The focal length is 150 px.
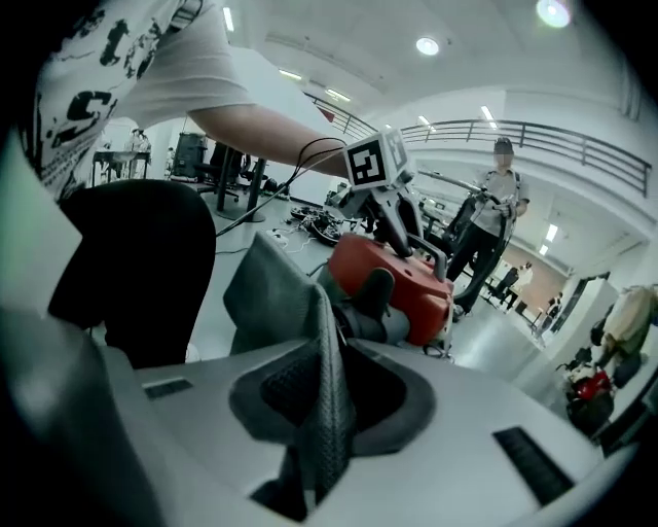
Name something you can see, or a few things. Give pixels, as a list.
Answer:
- grey collar [382,310]
- grey woven dust bag [270,300]

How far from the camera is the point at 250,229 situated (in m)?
1.317

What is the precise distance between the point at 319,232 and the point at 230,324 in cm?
128.0

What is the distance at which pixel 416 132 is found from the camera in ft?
13.273

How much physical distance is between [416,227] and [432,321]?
7.38 inches

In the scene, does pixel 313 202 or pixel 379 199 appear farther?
pixel 313 202

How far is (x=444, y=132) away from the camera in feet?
10.289

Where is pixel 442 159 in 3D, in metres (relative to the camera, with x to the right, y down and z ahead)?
(2.787, -2.620, 3.079)

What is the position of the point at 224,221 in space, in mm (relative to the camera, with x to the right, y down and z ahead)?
(-1032, -364, 1253)

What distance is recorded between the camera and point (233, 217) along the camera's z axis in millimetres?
1388

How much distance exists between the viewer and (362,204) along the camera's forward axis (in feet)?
0.821

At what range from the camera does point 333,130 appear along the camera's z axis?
147.89 inches

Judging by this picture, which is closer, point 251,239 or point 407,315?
point 407,315

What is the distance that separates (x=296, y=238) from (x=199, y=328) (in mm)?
1177

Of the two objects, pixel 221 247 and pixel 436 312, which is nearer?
pixel 436 312

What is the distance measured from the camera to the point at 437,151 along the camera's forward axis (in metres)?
3.183

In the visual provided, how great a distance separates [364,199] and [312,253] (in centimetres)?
108.6

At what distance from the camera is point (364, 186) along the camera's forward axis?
0.220 meters
